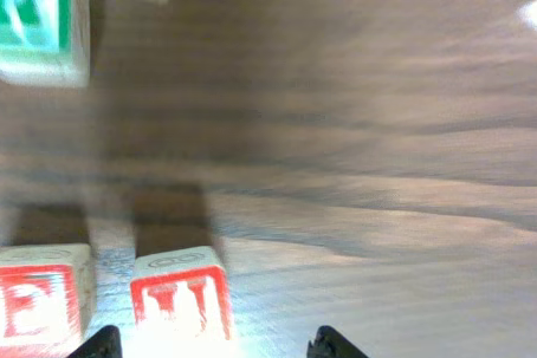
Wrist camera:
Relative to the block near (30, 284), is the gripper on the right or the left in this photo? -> right
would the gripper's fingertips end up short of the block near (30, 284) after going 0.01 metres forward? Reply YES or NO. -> YES
